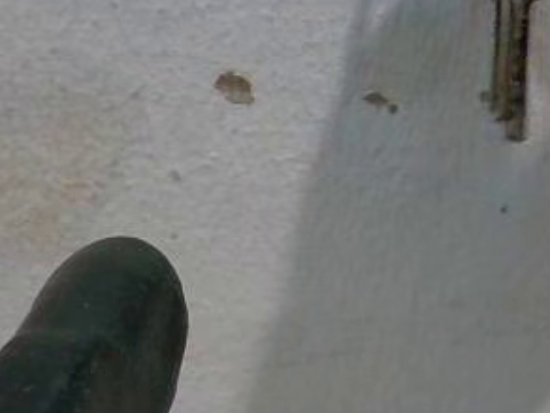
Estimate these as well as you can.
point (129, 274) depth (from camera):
9.3 centimetres
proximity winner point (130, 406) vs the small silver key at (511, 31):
point (130, 406)
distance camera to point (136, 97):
16.0 centimetres
